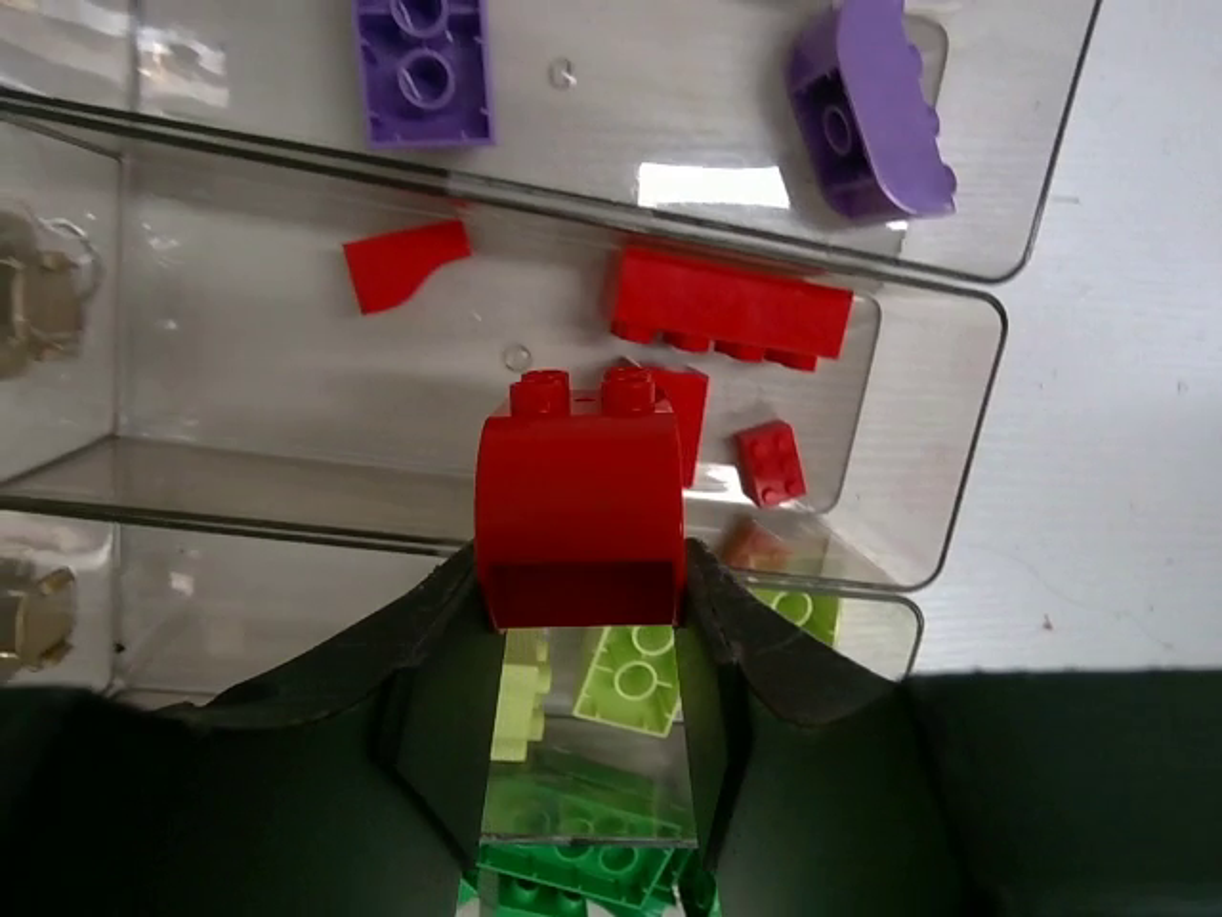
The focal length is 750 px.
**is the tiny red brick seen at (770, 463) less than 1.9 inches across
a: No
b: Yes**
b: Yes

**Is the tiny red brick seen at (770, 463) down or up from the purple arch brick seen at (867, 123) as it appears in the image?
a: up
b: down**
b: down

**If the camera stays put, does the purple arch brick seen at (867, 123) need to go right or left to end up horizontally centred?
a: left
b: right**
a: left

